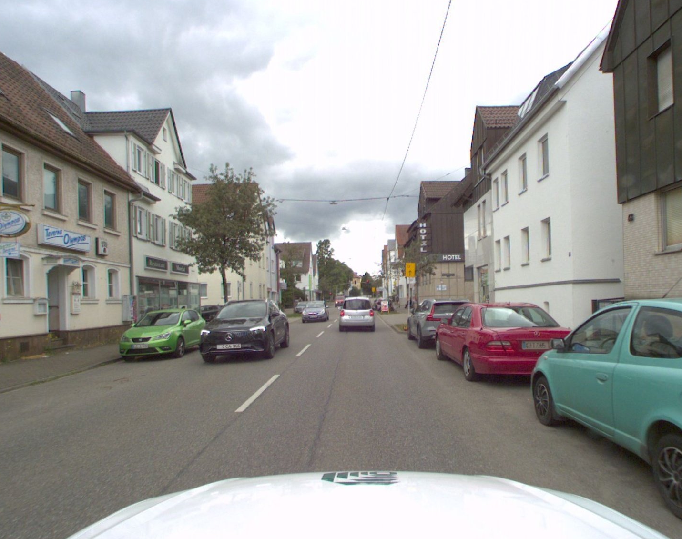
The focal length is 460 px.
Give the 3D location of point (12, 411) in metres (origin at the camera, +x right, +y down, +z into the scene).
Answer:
(-5.14, 2.22, 7.26)

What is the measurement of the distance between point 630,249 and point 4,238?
1556cm

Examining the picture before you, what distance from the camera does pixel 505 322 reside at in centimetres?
818

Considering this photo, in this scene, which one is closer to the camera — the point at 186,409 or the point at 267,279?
the point at 186,409

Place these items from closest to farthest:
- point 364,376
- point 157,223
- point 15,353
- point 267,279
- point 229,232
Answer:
point 364,376
point 15,353
point 229,232
point 157,223
point 267,279

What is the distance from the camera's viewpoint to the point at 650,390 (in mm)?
3333

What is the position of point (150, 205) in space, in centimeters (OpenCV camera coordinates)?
(-882, -289, 2191)

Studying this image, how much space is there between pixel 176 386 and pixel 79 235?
9.66 meters

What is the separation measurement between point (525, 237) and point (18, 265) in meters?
16.9

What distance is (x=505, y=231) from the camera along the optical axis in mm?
19762

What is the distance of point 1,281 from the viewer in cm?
1247

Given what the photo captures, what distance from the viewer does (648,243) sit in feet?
32.5

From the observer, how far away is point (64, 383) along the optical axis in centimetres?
995

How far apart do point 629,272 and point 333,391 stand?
25.5 feet

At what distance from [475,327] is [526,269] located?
10.3 metres

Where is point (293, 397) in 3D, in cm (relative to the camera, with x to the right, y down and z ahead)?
(-72, 195, 703)

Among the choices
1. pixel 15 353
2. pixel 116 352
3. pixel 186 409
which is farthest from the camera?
pixel 116 352

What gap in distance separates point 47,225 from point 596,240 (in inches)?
653

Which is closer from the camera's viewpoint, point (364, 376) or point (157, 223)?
point (364, 376)

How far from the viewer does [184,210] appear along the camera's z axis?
26.3 m

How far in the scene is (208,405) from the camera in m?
6.79

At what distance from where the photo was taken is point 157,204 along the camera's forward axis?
2273 cm

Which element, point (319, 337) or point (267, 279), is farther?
point (267, 279)
